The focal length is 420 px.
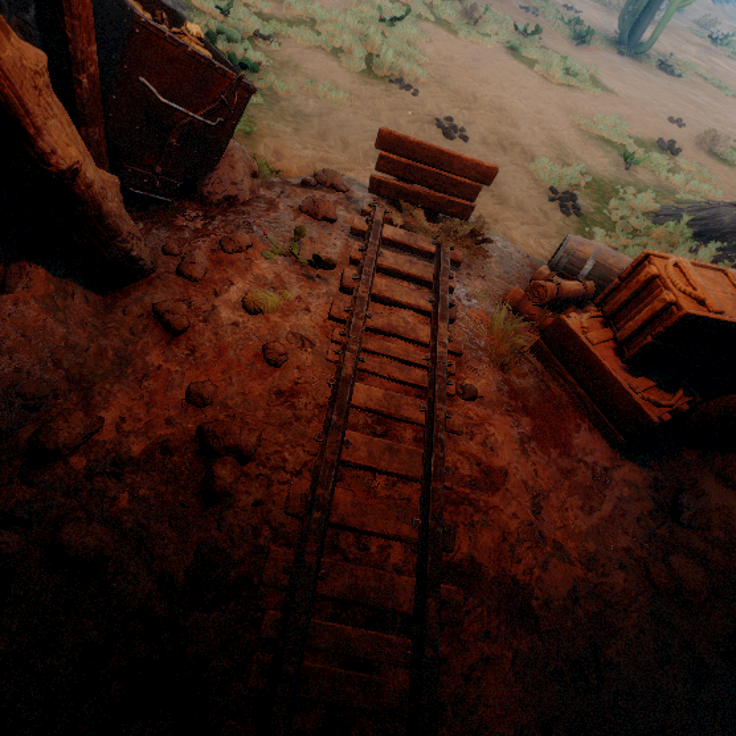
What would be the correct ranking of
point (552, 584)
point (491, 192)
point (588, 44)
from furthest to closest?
point (588, 44), point (491, 192), point (552, 584)

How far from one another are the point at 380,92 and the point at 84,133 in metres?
6.22

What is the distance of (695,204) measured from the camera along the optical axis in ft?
24.2

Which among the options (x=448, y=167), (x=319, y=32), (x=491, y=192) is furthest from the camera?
(x=319, y=32)

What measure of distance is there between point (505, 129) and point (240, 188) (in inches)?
244

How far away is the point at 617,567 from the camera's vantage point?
2.93 m

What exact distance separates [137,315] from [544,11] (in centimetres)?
1920

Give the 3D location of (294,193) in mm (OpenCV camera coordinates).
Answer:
(-806, -1895, 4558)

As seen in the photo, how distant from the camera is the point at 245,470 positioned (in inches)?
101

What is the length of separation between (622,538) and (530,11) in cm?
1851

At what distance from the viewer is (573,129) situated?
9097 mm

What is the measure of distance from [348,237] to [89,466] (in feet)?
10.2

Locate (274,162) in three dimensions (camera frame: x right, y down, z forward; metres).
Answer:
(-1.13, -2.47, 5.01)

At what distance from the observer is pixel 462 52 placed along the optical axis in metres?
10.3

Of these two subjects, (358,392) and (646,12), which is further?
(646,12)

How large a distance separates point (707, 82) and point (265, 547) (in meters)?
21.9

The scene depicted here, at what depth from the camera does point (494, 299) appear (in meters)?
4.37

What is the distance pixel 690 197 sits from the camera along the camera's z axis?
7.93m

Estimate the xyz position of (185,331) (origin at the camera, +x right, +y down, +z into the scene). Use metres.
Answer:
(-1.26, -0.25, 2.88)

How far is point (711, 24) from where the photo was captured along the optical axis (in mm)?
24279

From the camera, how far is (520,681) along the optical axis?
2.40 m

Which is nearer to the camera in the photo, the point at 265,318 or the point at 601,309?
the point at 265,318

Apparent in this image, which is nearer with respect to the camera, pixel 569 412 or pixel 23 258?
pixel 23 258
